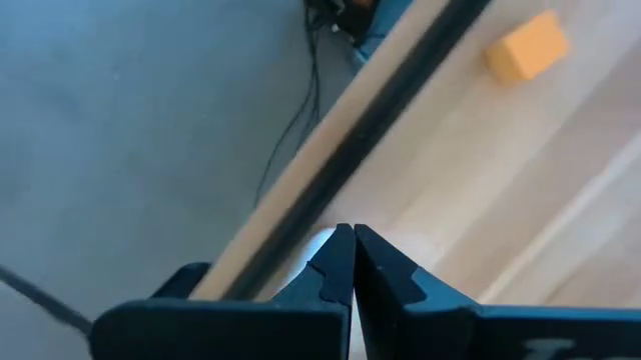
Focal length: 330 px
Measure the width of the orange block from the image.

Best guess: 3.1 cm.

Work out how far the orange block is from the camera's viewpoint.

Somewhere near 19.7 cm.

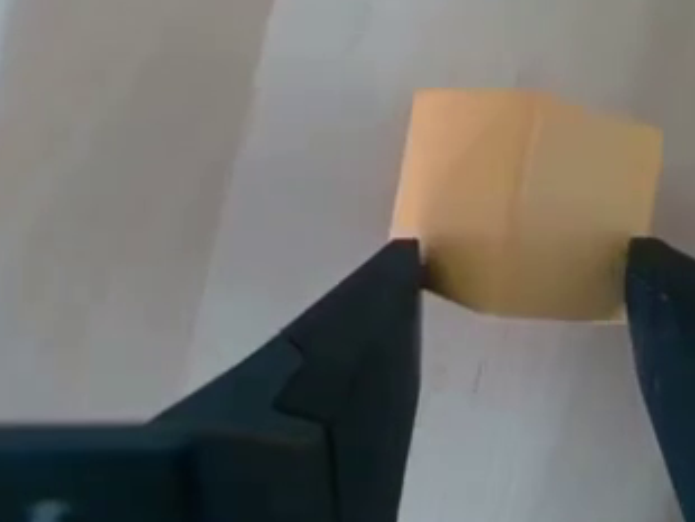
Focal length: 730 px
Work out how far the orange block is from the camera's viewpoint.

Somewhere near 10.1 cm.

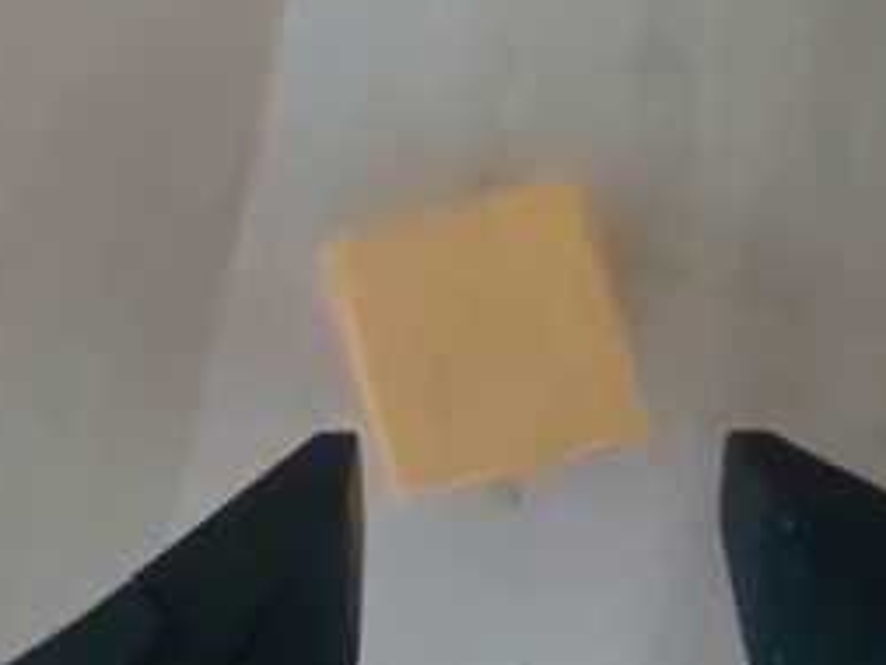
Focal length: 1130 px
Work out how far the loose orange block is from the camera's viewpoint.

Somewhere near 12.4 cm.

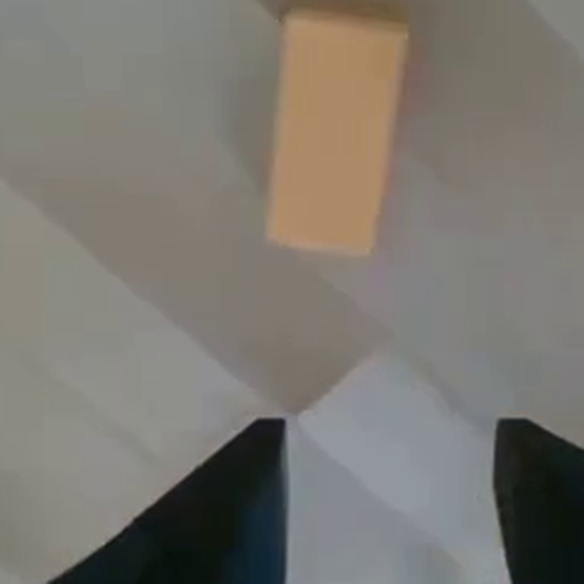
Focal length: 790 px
Work out how far the orange bar is from the camera's viewpoint.

Somewhere near 20.0 cm.

